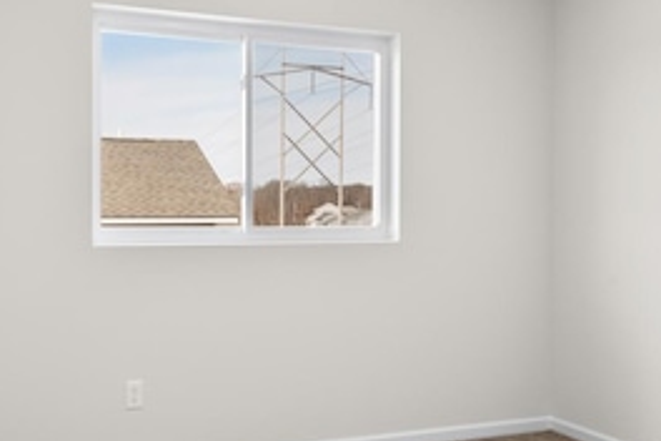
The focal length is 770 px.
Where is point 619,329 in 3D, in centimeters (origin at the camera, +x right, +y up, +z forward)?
(142, -54, 393)

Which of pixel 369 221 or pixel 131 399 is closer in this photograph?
pixel 131 399

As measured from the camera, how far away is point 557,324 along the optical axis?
435 centimetres

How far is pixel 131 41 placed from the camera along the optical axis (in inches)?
137

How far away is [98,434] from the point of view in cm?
330

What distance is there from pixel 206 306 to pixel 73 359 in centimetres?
63

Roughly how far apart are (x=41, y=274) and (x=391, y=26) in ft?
6.89

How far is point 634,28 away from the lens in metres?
3.85

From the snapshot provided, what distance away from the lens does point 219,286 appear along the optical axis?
3.55 metres

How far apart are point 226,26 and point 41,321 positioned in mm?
1609

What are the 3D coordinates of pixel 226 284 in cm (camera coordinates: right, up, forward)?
(-50, -30, 357)

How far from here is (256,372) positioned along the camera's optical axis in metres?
3.62

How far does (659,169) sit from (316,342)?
181 cm

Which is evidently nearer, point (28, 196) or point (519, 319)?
point (28, 196)

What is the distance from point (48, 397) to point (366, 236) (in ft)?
5.64

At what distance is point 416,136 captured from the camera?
158 inches

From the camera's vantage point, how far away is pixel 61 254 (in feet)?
10.6

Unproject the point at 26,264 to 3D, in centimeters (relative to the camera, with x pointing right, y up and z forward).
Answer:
(-130, -19, 317)

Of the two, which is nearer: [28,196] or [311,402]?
[28,196]

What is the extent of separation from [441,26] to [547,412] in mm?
2193

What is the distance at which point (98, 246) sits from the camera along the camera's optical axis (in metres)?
3.32
